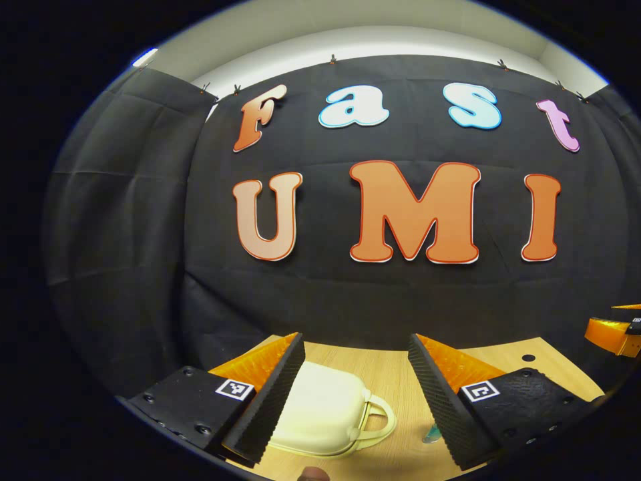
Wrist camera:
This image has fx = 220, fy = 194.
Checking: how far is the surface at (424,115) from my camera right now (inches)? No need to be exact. 22 inches
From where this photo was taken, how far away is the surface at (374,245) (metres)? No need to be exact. 0.63 metres
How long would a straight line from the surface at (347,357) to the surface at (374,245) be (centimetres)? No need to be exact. 53 centimetres
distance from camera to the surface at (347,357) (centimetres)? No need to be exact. 73 centimetres
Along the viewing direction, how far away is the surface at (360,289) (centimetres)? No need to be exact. 68 centimetres
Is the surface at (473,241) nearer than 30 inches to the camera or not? yep
